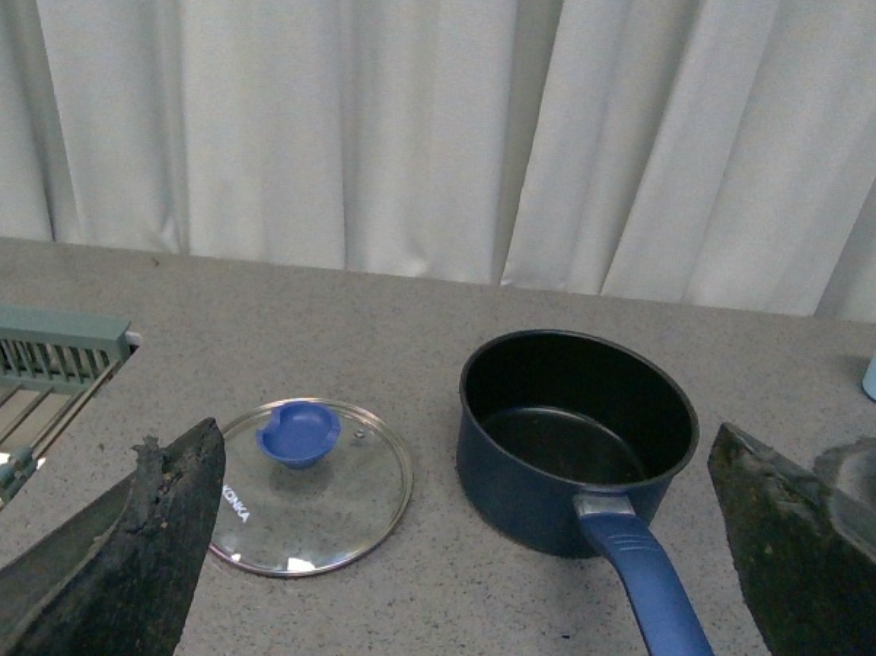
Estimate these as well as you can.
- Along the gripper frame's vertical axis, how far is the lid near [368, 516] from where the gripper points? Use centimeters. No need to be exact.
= down 26
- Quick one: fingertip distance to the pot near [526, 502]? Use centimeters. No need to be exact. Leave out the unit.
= 30
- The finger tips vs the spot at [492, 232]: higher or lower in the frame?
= lower
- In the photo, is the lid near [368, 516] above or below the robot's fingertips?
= below
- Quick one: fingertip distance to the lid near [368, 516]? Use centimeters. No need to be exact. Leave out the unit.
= 34
